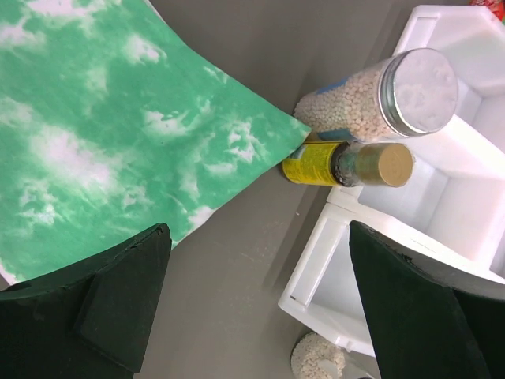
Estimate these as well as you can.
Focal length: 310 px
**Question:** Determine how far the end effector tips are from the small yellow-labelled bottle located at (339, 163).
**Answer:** From the end effector fingertips to the small yellow-labelled bottle located at (339, 163) it is 109 mm.

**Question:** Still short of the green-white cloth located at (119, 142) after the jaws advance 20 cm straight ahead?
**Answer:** no

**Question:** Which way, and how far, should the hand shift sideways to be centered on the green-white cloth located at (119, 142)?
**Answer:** The side offset from the fingertips to the green-white cloth located at (119, 142) works out to 117 mm left.

